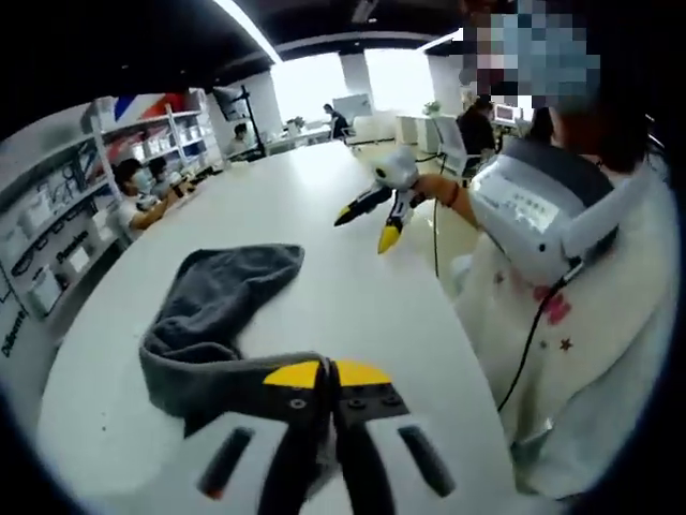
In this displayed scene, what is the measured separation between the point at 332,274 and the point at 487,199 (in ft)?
0.932

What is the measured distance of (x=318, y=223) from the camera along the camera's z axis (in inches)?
22.13

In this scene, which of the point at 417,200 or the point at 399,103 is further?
the point at 399,103

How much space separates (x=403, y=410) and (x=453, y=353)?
0.724 ft

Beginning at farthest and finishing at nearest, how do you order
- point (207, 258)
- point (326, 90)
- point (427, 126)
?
point (326, 90), point (427, 126), point (207, 258)

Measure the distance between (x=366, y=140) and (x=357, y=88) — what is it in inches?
53.58

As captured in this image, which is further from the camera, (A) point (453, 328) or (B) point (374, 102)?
(B) point (374, 102)

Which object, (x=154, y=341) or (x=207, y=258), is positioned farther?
(x=207, y=258)

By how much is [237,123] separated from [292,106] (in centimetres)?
137.4

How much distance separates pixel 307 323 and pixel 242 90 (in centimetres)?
211.4

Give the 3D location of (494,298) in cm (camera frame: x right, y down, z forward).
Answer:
(22.5, 5.9, 26.0)

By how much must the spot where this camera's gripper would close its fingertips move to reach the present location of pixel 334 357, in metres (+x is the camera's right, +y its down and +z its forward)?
(0.000, 0.077, 0.144)

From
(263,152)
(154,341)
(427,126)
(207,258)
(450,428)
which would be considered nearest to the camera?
(450,428)

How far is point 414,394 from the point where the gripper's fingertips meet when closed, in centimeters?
16.1

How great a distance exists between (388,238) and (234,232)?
1.531 feet

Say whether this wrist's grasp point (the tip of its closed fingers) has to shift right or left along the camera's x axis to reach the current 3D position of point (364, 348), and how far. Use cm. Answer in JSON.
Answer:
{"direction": "right", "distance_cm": 3.9}

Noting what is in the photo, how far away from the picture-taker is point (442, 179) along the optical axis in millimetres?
403

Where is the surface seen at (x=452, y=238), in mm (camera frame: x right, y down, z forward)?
(1004, -162, 1767)

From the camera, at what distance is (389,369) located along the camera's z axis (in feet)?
0.792

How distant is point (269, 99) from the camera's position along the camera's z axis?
4.278 meters

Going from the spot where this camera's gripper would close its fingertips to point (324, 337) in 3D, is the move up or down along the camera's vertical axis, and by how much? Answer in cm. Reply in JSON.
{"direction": "down", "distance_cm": 5.9}

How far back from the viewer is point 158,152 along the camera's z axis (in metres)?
2.158

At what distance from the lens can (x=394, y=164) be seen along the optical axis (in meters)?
0.365

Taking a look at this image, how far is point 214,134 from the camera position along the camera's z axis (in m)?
3.965

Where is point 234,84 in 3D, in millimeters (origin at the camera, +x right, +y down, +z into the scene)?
(-2547, -4296, 3929)

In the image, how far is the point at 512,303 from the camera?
22.0 cm

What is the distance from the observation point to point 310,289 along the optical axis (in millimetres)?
378
